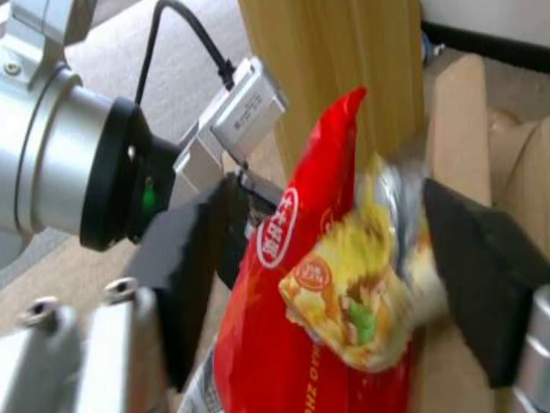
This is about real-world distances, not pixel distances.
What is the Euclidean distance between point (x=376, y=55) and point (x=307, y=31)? 194 mm
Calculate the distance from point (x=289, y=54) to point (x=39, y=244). 1008 mm
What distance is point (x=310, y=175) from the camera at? 217 mm
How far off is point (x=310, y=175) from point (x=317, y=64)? 543 mm
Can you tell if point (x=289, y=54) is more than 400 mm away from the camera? yep
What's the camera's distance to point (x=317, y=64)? 720 mm
